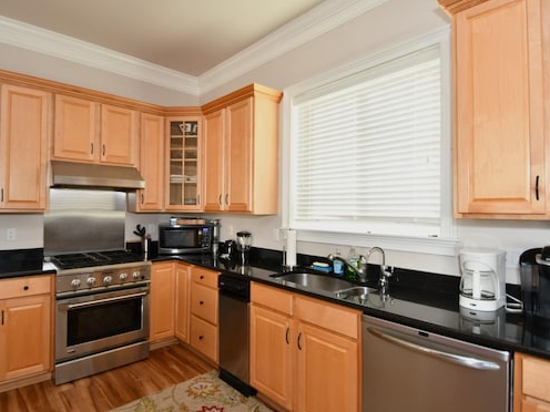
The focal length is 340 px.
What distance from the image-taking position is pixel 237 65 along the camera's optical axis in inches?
148

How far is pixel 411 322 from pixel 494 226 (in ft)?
2.57

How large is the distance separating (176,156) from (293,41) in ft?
5.71

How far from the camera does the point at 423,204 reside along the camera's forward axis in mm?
2276

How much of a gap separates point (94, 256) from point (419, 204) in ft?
10.0

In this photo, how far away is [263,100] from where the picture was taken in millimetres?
3125

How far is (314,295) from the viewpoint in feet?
6.82

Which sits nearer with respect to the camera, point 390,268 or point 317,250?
point 390,268

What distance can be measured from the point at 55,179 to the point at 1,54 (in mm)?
1359

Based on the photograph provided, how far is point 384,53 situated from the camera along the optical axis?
94.3 inches

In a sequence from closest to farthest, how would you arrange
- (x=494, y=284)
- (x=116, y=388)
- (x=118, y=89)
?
(x=494, y=284)
(x=116, y=388)
(x=118, y=89)

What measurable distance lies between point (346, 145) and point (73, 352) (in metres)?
2.85

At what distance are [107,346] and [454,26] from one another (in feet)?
11.5

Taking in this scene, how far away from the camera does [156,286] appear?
3370 mm

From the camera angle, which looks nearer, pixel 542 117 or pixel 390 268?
pixel 542 117

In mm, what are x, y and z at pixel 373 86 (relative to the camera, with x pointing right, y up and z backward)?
(730, 892, -2528)

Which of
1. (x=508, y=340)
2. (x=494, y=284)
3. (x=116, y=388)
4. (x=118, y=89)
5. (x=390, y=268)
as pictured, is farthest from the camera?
(x=118, y=89)

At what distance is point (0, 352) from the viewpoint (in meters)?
2.56

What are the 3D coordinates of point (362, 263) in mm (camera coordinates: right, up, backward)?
(622, -409, -2439)

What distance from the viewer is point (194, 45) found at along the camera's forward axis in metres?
3.45

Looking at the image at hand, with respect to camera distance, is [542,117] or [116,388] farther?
[116,388]

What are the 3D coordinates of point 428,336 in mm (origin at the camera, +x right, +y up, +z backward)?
(704, -598, -1572)

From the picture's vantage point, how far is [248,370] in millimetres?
2581
